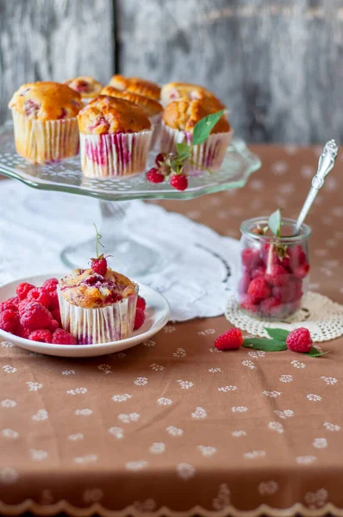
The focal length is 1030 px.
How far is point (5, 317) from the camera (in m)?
0.846
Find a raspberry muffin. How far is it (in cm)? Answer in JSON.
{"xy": [113, 138], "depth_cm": 96.3}
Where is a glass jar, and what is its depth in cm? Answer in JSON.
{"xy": [272, 270], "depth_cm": 91.5}
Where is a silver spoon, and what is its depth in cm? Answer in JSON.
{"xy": [318, 180], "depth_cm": 90.8}
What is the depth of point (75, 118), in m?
0.997
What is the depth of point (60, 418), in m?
0.772
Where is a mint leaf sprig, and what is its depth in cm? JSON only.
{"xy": [277, 343], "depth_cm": 89.3}
